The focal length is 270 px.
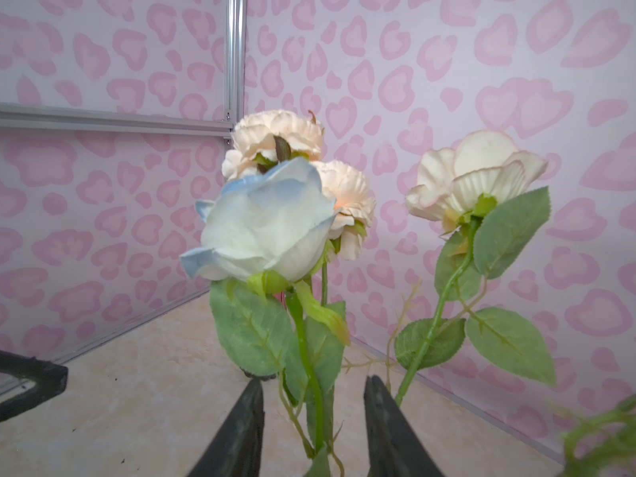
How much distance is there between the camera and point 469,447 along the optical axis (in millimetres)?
451

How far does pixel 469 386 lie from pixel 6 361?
66.0cm

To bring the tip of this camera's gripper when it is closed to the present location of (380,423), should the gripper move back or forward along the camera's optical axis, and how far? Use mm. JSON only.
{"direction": "back", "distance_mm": 21}

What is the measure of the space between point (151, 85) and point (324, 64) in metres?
0.35

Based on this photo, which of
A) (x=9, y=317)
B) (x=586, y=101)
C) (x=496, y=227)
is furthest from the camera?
(x=9, y=317)

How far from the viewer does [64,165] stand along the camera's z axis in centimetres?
46.3

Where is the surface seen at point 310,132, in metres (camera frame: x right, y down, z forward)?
(-0.006, -0.072, 0.195)

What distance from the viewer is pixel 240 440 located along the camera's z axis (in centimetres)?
6.6

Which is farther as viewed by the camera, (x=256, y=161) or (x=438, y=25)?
(x=438, y=25)

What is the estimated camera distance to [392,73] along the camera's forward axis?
49.8cm

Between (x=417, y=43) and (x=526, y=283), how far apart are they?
42.7 cm

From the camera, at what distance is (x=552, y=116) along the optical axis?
0.40 metres

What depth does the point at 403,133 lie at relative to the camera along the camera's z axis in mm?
511

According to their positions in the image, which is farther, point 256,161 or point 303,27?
point 303,27

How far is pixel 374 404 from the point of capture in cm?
8.0

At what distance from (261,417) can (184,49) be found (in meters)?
0.70

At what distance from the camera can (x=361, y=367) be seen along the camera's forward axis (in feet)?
1.86

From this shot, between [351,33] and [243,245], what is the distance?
563 millimetres

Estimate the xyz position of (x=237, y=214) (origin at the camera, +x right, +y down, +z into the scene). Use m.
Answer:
(-0.033, -0.009, 0.108)

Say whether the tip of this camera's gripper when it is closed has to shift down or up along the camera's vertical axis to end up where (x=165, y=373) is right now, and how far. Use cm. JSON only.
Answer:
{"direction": "down", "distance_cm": 18.3}

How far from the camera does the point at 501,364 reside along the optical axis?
0.537 ft

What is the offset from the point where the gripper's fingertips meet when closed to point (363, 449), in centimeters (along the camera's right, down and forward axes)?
(7.4, 26.2, 32.9)

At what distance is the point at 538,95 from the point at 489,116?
2.44 inches

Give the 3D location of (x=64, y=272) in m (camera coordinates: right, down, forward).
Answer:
(-0.492, 0.061, 0.508)

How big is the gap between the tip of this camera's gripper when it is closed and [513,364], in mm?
137

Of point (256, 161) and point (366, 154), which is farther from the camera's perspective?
point (366, 154)

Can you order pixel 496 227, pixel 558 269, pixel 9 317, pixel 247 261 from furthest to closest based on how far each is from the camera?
pixel 9 317 > pixel 558 269 > pixel 496 227 > pixel 247 261
